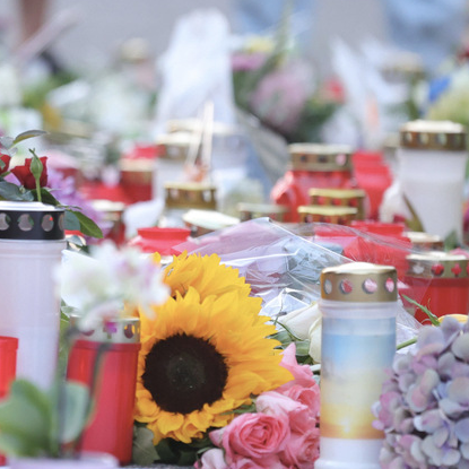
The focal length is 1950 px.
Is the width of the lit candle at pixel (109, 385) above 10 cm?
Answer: no
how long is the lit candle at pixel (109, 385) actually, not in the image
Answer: The estimated length of the lit candle at pixel (109, 385) is 12 cm.
